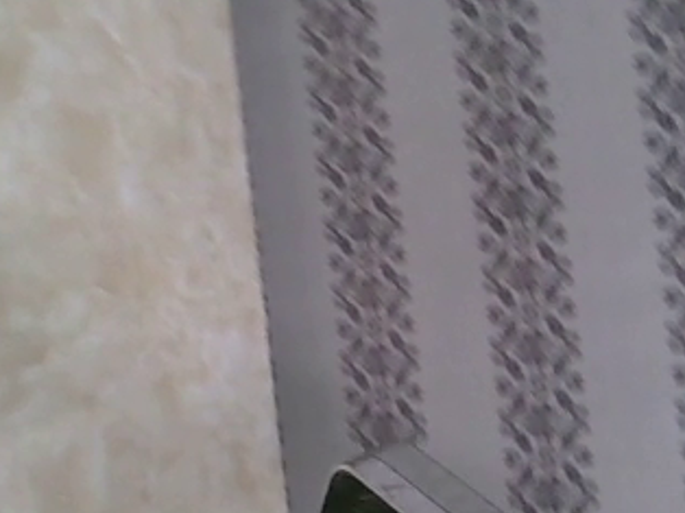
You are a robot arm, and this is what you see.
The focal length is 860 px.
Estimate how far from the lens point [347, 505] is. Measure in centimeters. Approx. 20.2 cm.
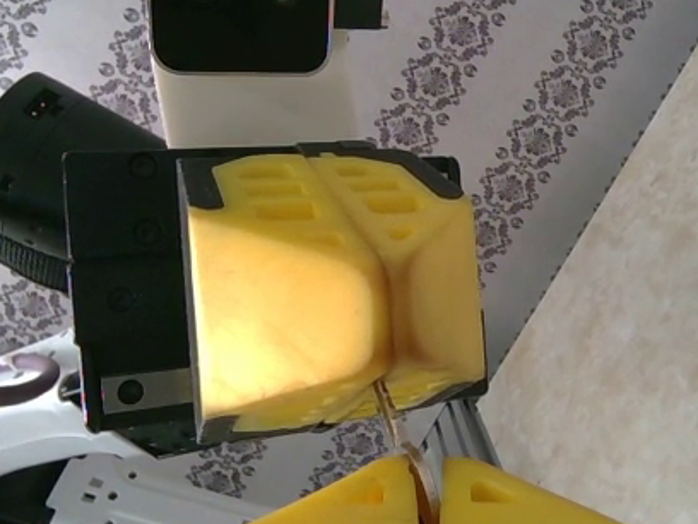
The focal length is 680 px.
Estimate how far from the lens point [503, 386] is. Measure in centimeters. Approx. 69.7 cm.
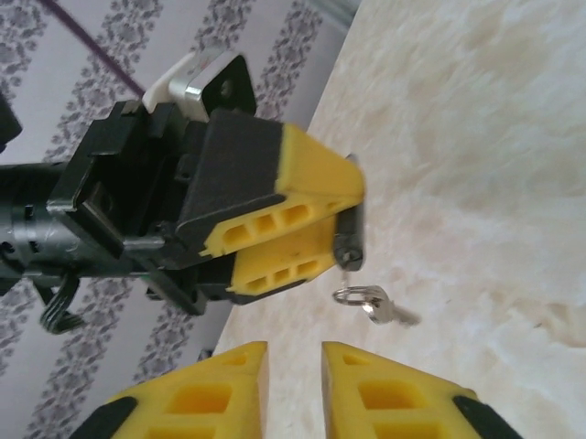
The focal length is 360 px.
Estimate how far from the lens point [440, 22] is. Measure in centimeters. Approx. 40.1 cm.
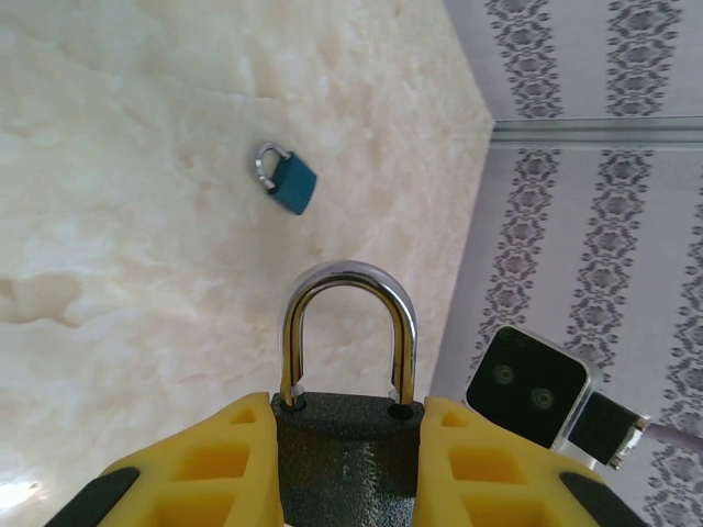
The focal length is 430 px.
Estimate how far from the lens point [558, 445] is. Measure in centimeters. Approx. 17.2 cm.
